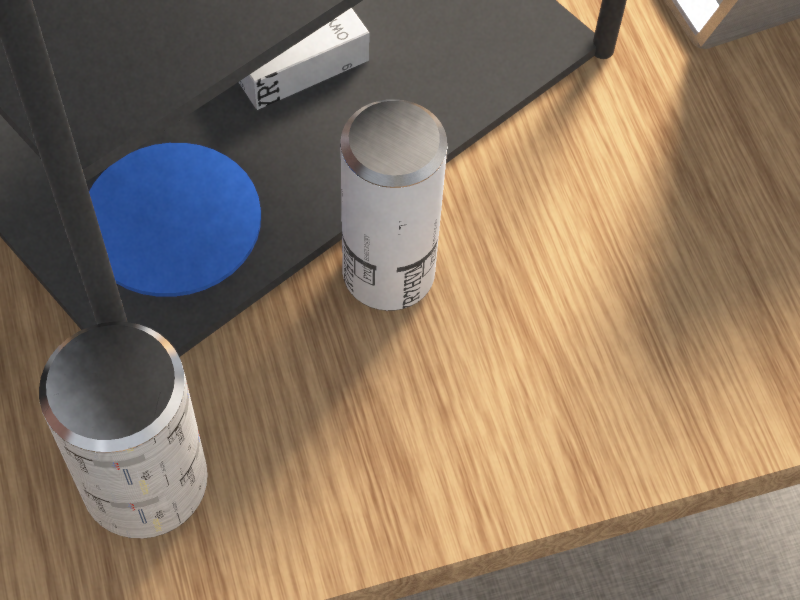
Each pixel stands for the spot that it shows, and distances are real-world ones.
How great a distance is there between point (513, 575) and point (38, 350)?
95.8 cm

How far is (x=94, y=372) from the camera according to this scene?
64.5 cm

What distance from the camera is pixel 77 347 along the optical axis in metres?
0.651

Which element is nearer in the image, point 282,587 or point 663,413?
point 282,587

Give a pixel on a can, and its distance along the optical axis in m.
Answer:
(391, 202), 0.701 m

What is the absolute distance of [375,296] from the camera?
0.787m

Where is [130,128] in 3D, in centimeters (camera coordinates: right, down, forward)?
(-11.6, -7.4, 61.0)

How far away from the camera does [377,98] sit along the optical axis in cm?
86.5

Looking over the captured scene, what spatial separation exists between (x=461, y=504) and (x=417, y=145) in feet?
0.632

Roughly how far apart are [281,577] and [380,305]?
163 millimetres

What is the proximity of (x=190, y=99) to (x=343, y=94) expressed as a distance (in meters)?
0.257

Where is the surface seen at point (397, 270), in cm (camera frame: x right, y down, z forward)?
(-0.1, -1.6, 76.0)

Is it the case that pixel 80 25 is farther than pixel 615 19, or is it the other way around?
pixel 615 19

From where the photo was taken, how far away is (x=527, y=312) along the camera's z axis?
2.644 ft

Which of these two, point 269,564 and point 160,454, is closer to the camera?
point 160,454

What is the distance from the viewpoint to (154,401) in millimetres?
639

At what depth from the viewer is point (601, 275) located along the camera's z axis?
81.9 cm

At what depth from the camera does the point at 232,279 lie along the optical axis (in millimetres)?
801
